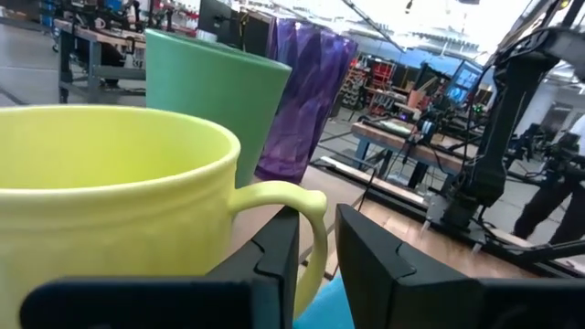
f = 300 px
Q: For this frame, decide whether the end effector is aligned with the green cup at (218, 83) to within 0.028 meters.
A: No
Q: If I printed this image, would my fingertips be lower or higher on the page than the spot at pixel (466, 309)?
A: Higher
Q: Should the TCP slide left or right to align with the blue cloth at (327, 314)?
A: Right
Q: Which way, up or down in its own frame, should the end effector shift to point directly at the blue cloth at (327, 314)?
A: Down
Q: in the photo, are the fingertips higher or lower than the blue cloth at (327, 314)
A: Higher
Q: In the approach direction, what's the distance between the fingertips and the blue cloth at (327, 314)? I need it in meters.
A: Around 0.141 meters
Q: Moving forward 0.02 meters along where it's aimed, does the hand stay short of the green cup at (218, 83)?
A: Yes
